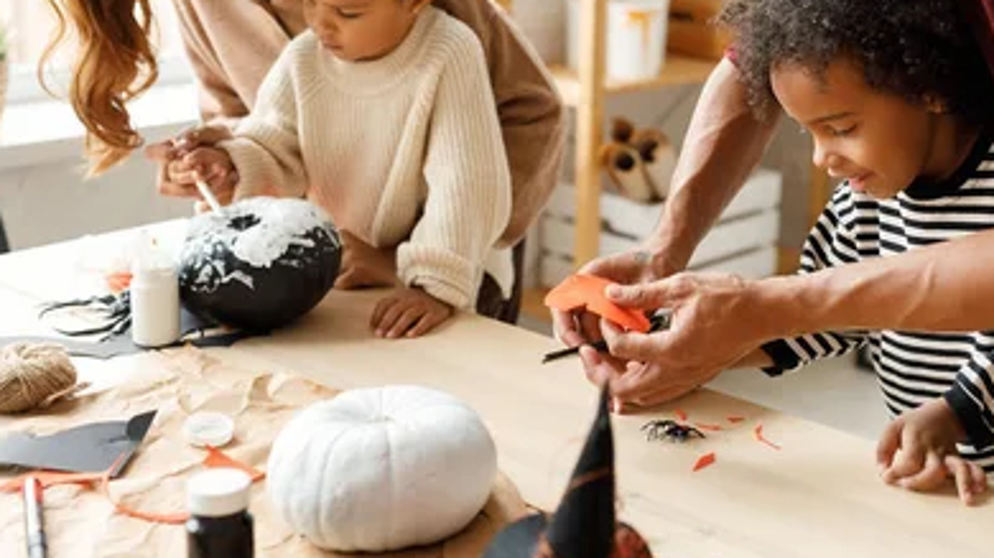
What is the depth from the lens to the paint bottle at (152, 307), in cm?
142.9
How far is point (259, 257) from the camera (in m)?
1.450
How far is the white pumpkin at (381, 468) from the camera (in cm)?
105.0
